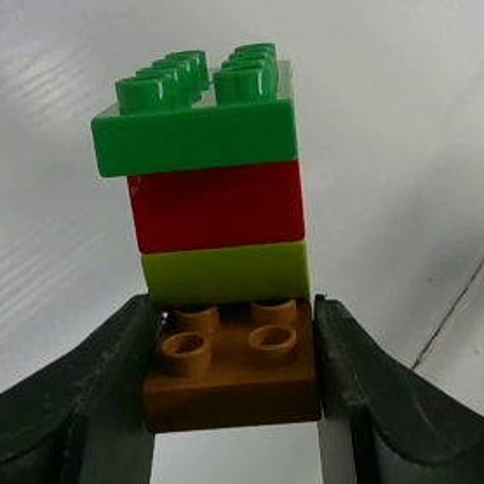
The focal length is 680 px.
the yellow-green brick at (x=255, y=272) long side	31 mm
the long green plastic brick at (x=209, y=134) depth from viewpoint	107 mm
